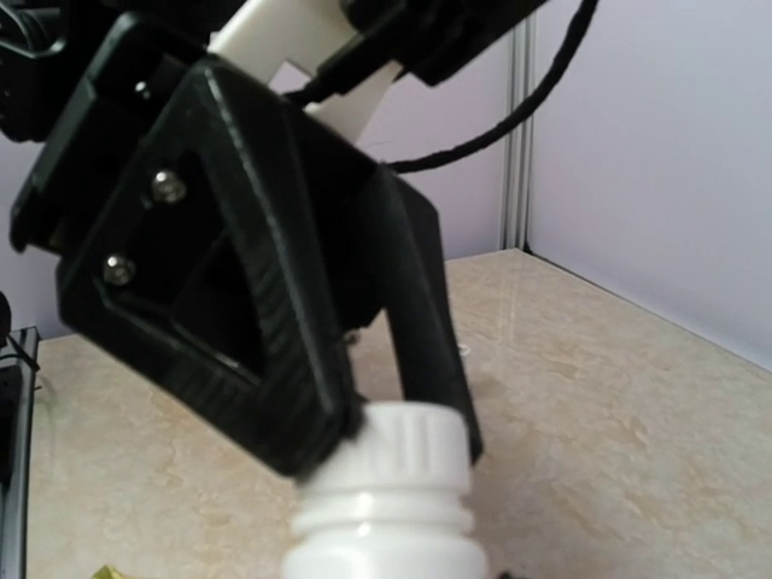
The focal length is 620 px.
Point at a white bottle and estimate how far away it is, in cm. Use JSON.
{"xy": [384, 515], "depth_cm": 8.2}
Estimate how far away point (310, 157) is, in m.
0.144
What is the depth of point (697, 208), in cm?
68.6
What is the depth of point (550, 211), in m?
0.944
